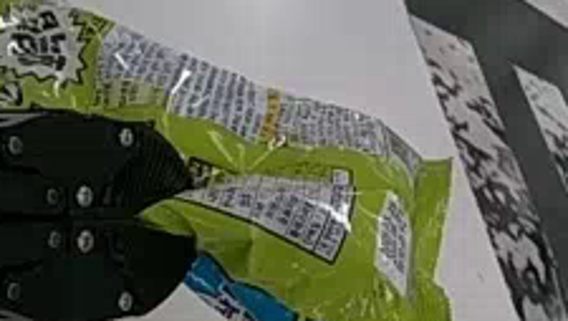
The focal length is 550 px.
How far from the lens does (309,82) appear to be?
50.9 cm

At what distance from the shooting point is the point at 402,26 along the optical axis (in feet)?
2.18

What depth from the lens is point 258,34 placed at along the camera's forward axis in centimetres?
51.1

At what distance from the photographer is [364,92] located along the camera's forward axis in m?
0.54

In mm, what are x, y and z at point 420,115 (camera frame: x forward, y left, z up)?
(572, -145, 48)

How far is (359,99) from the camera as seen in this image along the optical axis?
20.90 inches

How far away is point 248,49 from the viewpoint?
1.617 ft

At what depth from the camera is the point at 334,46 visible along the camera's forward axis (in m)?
0.56

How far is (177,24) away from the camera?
46.6 cm

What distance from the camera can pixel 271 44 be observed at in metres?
0.51
